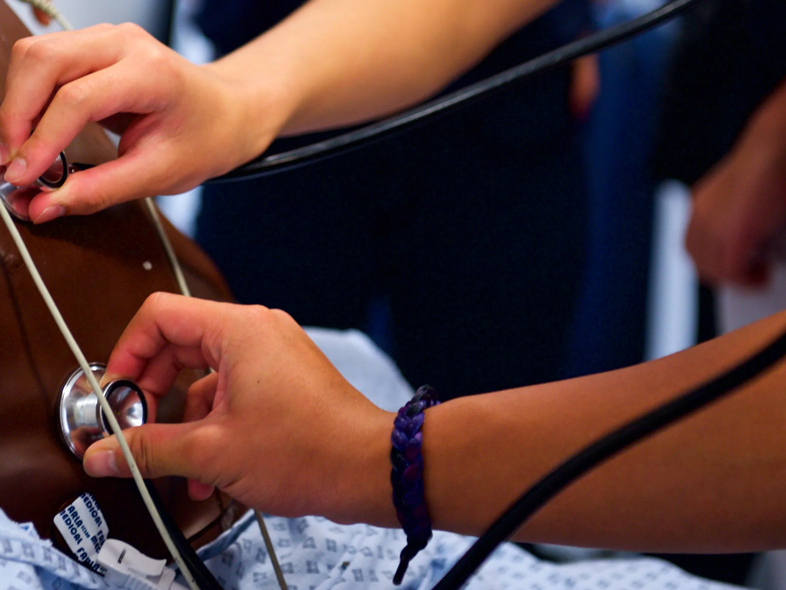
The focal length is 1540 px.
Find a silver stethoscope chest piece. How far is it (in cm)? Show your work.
Position in the image: (89, 413)
Edge pixels: (57, 424), (142, 393)
Span in the image = sqrt((142 - 57)**2 + (424 - 393)**2) = 90 px
Physical span ~ 4.3 cm
Depth = focal length * physical span / span in the image = 1540 * 4.3 / 90 = 73.6 cm
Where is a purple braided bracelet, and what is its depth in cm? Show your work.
Position in the image: (411, 476)
Edge pixels: (398, 584), (422, 387)
Span in the image = sqrt((422 - 398)**2 + (584 - 387)**2) = 198 px
Physical span ~ 8.9 cm
Depth = focal length * physical span / span in the image = 1540 * 8.9 / 198 = 69.2 cm
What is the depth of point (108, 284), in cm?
77.7
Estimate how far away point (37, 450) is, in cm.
73.3
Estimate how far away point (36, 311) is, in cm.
74.3
